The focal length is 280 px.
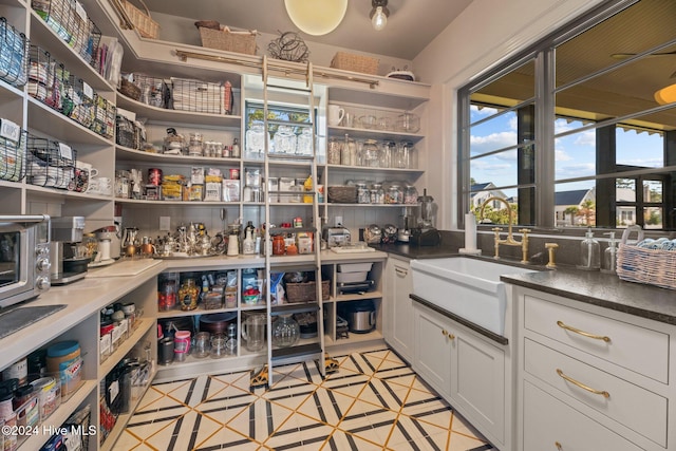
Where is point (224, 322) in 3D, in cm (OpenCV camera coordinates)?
(-90, 77, 219)

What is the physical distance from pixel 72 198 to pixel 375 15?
2.38 metres

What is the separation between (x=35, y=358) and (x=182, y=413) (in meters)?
0.85

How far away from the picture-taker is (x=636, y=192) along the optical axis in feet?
4.75

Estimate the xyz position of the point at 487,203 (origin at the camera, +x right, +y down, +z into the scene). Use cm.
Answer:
(119, -18, 221)

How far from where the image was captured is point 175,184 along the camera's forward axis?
218cm

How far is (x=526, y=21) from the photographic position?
72.0 inches

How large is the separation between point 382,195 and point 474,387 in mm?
1784

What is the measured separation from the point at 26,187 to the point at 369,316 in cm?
226

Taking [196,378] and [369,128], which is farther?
[369,128]

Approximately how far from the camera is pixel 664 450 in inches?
30.6

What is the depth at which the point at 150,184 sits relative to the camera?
216 centimetres

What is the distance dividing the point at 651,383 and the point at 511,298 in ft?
1.55

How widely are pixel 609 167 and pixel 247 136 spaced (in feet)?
8.17

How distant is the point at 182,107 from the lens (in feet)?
7.16

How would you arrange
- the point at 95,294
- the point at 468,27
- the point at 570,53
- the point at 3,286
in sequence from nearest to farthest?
the point at 3,286
the point at 95,294
the point at 570,53
the point at 468,27

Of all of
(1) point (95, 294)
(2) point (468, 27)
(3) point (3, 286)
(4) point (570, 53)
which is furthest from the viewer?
(2) point (468, 27)

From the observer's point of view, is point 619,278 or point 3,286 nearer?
point 3,286

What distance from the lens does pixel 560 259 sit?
1650 millimetres

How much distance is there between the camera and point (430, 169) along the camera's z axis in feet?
9.26

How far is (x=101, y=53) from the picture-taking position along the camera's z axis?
1.69 meters

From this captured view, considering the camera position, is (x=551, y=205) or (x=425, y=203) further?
(x=425, y=203)

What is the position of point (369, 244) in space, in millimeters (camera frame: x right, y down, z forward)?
(309, 189, 2750)
